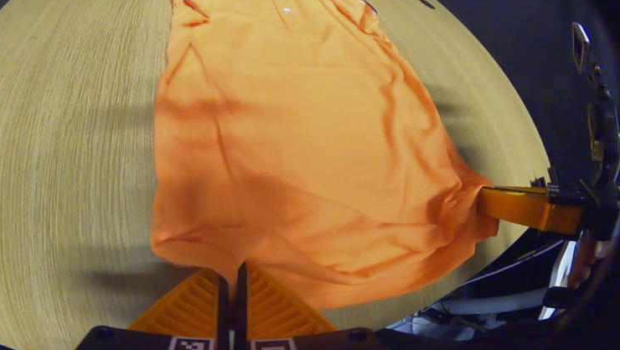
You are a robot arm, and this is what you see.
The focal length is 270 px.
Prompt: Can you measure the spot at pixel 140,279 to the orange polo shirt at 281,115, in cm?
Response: Looks like 15.7 centimetres.

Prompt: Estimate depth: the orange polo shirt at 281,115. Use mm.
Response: Around 191 millimetres.

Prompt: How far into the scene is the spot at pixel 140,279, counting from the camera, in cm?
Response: That's 12.0 centimetres.

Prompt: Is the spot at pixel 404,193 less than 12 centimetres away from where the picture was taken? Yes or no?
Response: no

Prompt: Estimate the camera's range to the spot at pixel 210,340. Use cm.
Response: Its depth is about 6.7 centimetres.

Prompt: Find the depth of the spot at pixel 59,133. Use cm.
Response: It's about 12.6 centimetres away.

